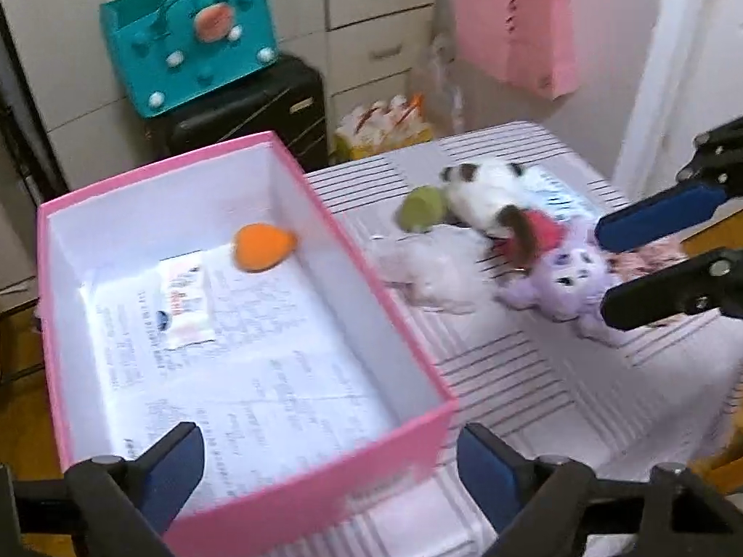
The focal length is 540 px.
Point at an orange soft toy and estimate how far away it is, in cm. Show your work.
Location: (261, 245)
Endpoints: (234, 247), (294, 247)
Apparent span = 294 - 234 = 60 px
Physical span ≈ 5.1 cm
Depth = focal length · physical span / apparent span = 540 · 5.1 / 60 = 45.9 cm
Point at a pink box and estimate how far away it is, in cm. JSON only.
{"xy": [317, 400], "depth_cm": 38.2}
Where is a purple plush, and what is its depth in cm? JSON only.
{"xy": [567, 285], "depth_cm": 40.5}
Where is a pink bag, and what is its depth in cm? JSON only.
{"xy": [515, 16], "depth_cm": 96.7}
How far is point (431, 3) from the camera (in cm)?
125.0
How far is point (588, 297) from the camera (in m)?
0.399
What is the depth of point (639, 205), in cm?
19.0
